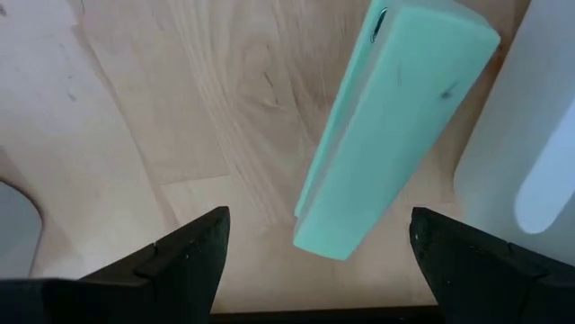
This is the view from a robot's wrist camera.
how should u move the fingers to reach the mint-green stapler at x=386, y=126 (side, height, depth)
No need to be exact.
Right 21 mm; up 35 mm; back 5 mm
